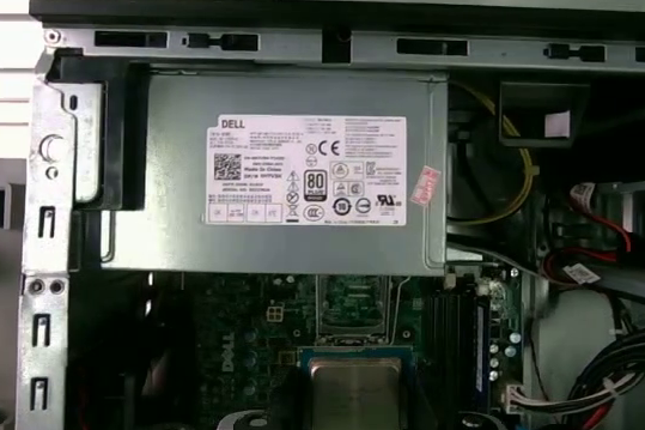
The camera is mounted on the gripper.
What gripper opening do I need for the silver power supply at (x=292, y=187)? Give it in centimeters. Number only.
7.8
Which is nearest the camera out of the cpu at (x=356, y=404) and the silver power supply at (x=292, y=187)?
cpu
